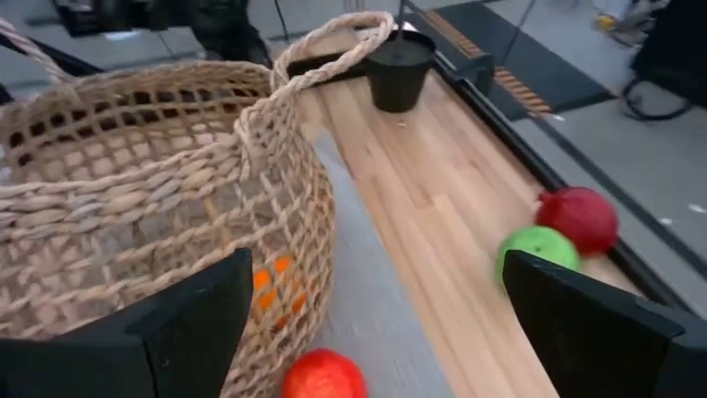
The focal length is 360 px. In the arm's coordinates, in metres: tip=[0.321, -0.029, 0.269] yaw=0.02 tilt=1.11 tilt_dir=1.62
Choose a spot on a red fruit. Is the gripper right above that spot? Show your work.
Red fruit: pixel (325, 376)
Where the gripper would land: below the image
Gap right in the image ≈ -0.045 m
Gap up in the image ≈ 0.032 m
Image right, in the arm's axes = (cos(yaw), sin(yaw)) = (cos(0.02), sin(0.02)) = (1.000, 0.020)
Image up, in the arm's axes = (-sin(yaw), cos(yaw)) = (-0.020, 1.000)
Move = gap right × image right + gap up × image up = -0.045 × (1.000, 0.020) + 0.032 × (-0.020, 1.000) = (-0.046, 0.031) m
Goal = tip + move = (0.321, -0.029) + (-0.046, 0.031) = (0.275, 0.002) m
Distance to move = √((-0.046)² + 0.031²) = 0.055 m
Lined up (within 0.02 m)? 0.055 ≥ 0.02, so no
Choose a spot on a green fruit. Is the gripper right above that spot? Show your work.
Green fruit: pixel (538, 241)
Where the gripper would land: below the image
Gap right in the image ≈ 0.162 m
Gap up in the image ≈ 0.152 m
Image right, in the arm's axes = (cos(yaw), sin(yaw)) = (cos(0.02), sin(0.02)) = (1.000, 0.020)
Image up, in the arm's axes = (-sin(yaw), cos(yaw)) = (-0.020, 1.000)
Move = gap right × image right + gap up × image up = 0.162 × (1.000, 0.020) + 0.152 × (-0.020, 1.000) = (0.159, 0.155) m
Goal = tip + move = (0.321, -0.029) + (0.159, 0.155) = (0.480, 0.126) m
Distance to move = √(0.159² + 0.155²) = 0.222 m
Lined up (within 0.02 m)? 0.222 ≥ 0.02, so no
